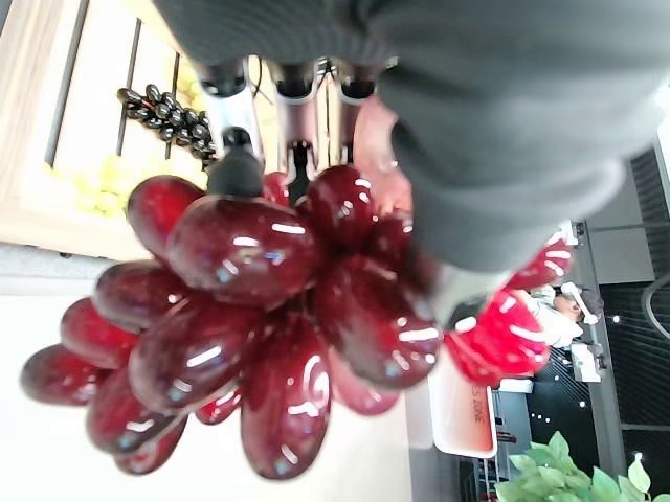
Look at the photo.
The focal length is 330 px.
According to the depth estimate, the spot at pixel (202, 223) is 7.5cm from the camera.
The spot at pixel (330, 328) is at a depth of 8.4cm.
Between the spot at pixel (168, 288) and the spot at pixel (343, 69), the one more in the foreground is the spot at pixel (168, 288).
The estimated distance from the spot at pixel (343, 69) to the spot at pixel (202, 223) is 7.4cm.
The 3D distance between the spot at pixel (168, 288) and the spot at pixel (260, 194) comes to 3.7cm.
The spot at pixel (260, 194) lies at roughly 9.6cm from the camera.
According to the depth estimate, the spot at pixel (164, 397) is 7.6cm from the camera.
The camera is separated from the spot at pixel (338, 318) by 8.2cm.
